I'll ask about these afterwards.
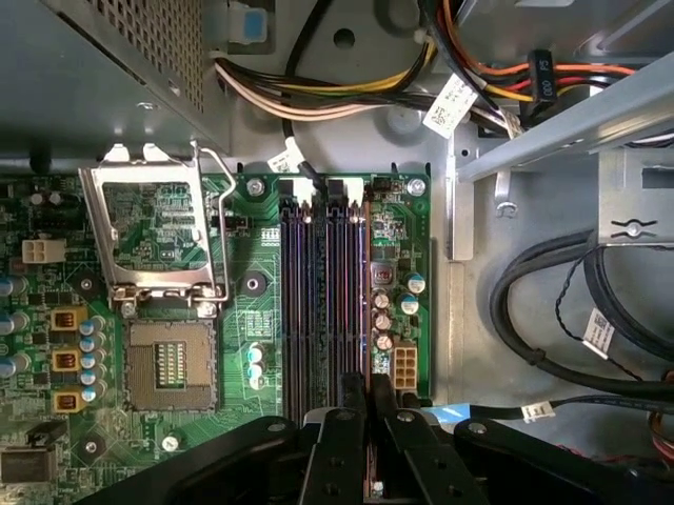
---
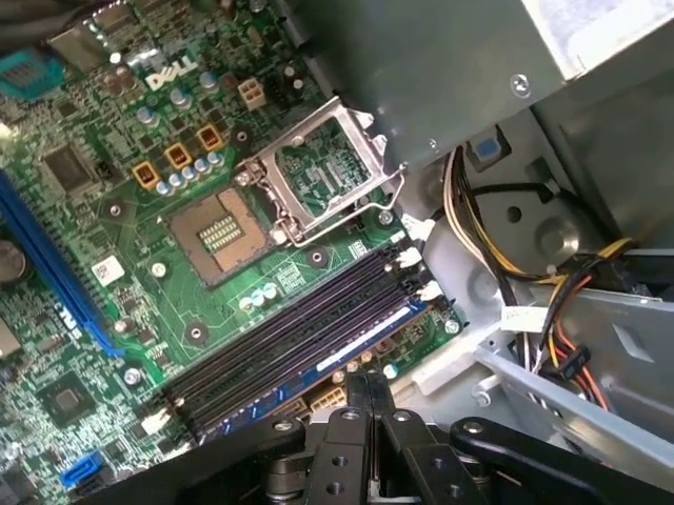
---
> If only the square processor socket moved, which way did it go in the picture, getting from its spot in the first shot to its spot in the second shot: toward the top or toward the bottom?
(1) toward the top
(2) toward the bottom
(1) toward the top
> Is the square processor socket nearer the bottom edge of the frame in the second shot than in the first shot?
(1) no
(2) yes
(1) no
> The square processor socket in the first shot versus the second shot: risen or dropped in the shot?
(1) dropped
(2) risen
(1) dropped
